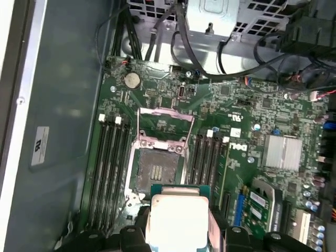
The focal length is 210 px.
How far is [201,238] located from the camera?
154 mm

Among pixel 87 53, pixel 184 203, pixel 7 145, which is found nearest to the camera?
pixel 7 145

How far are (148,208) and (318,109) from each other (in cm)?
26.8

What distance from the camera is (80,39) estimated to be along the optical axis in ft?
0.654

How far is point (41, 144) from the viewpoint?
0.163m

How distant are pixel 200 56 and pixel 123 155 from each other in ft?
0.565

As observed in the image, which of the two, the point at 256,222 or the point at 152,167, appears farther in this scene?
the point at 152,167

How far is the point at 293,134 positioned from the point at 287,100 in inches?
1.84

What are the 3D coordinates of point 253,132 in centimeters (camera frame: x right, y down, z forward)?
(11.5, 0.4, 27.7)

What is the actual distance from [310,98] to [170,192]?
244 millimetres

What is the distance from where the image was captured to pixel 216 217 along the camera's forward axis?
13.0 centimetres

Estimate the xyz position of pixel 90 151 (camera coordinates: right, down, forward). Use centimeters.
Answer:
(-10.0, 2.9, 27.0)

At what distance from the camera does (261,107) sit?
0.278 metres

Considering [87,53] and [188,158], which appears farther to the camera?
[188,158]

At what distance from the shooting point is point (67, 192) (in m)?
0.231

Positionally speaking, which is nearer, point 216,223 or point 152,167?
point 216,223

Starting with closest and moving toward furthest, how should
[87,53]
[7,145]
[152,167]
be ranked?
1. [7,145]
2. [87,53]
3. [152,167]

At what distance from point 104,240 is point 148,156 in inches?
6.61

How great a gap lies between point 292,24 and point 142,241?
246 mm

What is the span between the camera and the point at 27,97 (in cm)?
12.2

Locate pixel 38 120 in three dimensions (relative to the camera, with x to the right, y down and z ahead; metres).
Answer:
(-0.096, -0.006, 0.154)

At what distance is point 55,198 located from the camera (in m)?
0.204

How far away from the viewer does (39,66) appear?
0.145m
